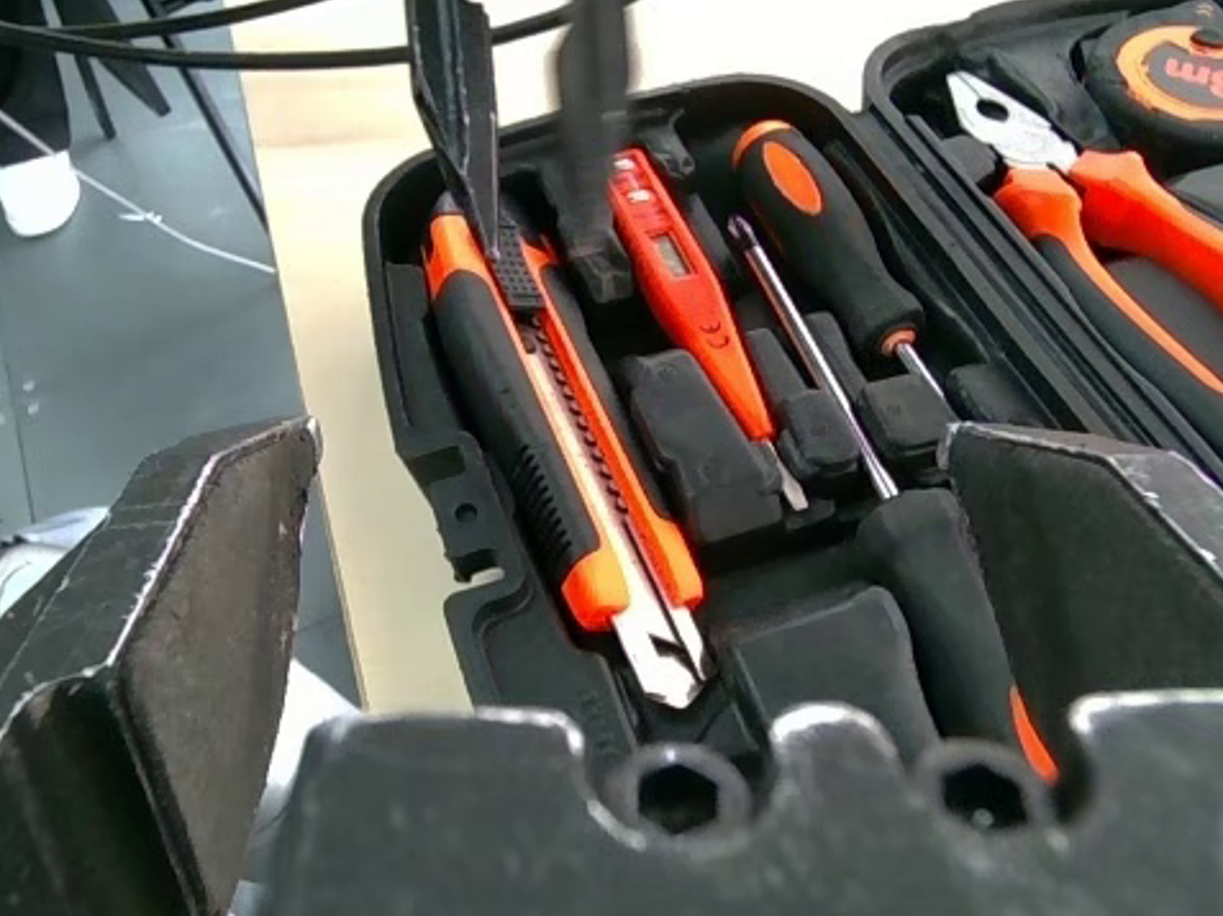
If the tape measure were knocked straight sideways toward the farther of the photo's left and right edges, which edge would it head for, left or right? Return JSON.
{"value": "left"}

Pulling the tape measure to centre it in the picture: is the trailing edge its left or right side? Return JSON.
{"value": "right"}

